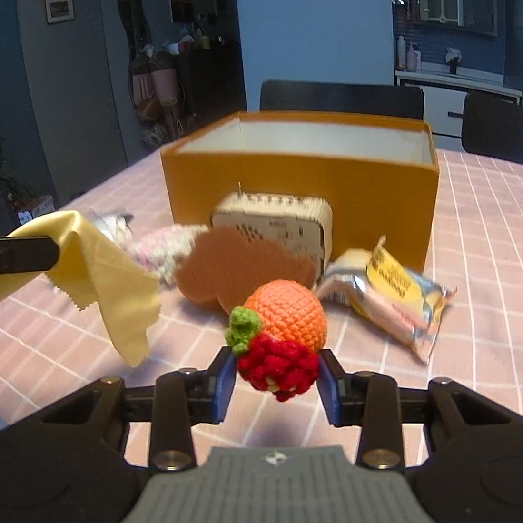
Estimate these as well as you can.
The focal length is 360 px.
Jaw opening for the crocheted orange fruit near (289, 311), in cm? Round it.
Around 3 cm across.
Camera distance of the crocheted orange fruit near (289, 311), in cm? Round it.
The crocheted orange fruit near (289, 311) sits about 14 cm away.
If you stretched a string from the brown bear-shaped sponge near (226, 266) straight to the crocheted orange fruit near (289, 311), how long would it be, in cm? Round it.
17 cm or so.
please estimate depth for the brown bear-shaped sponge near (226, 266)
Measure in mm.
Somewhere near 303 mm.
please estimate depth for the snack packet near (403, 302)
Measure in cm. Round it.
Looks like 27 cm.
